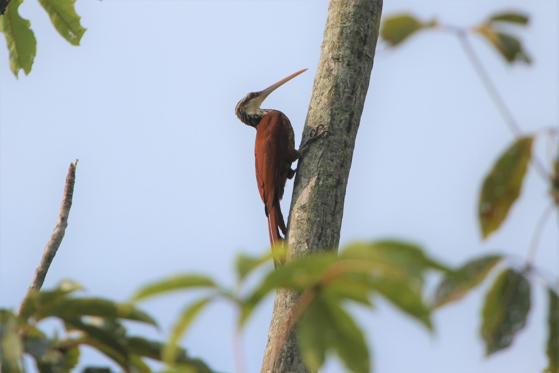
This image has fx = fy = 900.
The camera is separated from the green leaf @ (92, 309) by 111 centimeters.
